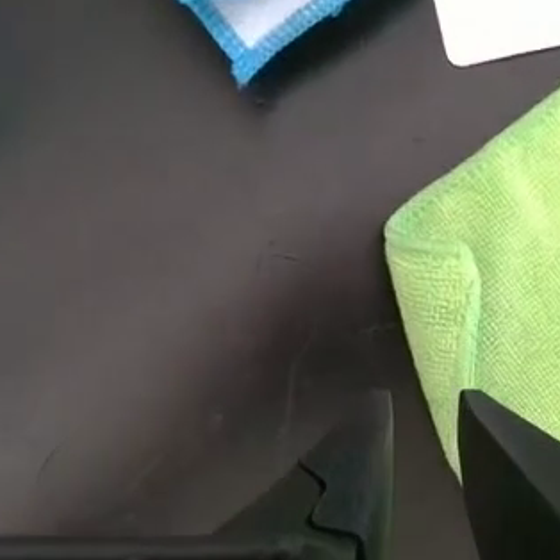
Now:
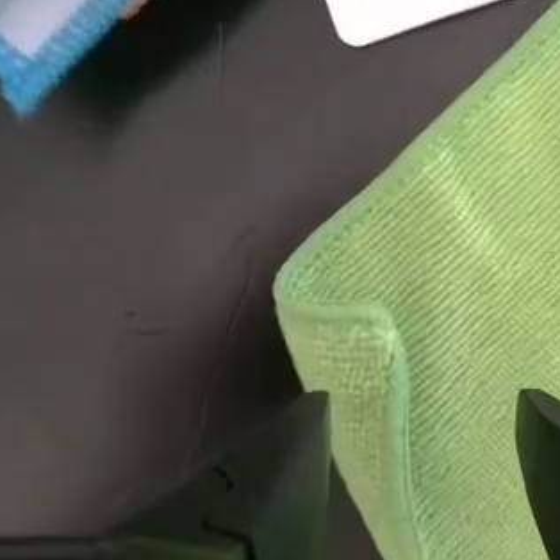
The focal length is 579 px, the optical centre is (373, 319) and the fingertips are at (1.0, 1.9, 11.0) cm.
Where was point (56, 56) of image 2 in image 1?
[264, 49]
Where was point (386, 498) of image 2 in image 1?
[453, 385]
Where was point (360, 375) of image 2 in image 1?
[448, 291]
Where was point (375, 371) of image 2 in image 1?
[459, 290]
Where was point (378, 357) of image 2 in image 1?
[463, 280]
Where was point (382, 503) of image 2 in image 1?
[449, 389]
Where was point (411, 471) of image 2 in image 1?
[474, 370]
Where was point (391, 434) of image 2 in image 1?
[465, 336]
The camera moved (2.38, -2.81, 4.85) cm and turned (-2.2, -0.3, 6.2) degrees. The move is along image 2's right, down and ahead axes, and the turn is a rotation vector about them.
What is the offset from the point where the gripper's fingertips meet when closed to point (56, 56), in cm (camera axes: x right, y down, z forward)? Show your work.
Match in image 1: (264, 49)
Lens distortion: small
Corrected for the turn = (264, 49) rotated by (2.2, 0.3, -6.2) degrees = (235, 35)
Parallax in x = 235 - 56 = 179 px
Pixels from centre = 235 - 373 = -138 px
Depth = (focal length · move right - pixels from centre · move ahead) / parallax = (579 · 2.38 - (-138) · 4.85) / 179 = (1378.02 - (-669.3)) / 179 = 2047.32 / 179 = 11.4 cm
Right of the camera = (x - centre x) · depth / focal length = (56 - 373) · 11.4 / 579 = -6.2 cm
Down from the camera = (y - centre y) · depth / focal length = (56 - 319) · 11.4 / 579 = -5.2 cm
Offset = (right, down, depth) - fingertips = (-6.2, -5.2, 11.4) - (1.0, 1.9, 11.0) = (-7.2, -7.1, 0.4) cm
Between the fingers? no
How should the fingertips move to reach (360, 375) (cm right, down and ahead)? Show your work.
Match in image 1: (448, 291)
Lens distortion: small
Corrected for the turn = (448, 291) rotated by (2.2, 0.3, -6.2) degrees = (447, 261)
Parallax in y = 261 - 375 = -114 px
Pixels from centre = 261 - 319 = -58 px
Depth = (focal length · move down - pixels from centre · move ahead) / parallax = (579 · (-2.81) - (-58) · 4.85) / (-114) = (-1626.99 - (-281.3)) / (-114) = -1345.69 / (-114) = 11.8 cm
Right of the camera = (x - centre x) · depth / focal length = (360 - 373) · 11.8 / 579 = -0.3 cm
Down from the camera = (y - centre y) · depth / focal length = (375 - 319) · 11.8 / 579 = 1.1 cm
Offset = (right, down, depth) - fingertips = (-0.3, 1.1, 11.8) - (1.0, 1.9, 11.0) = (-1.3, -0.8, 0.8) cm
Between the fingers? maybe
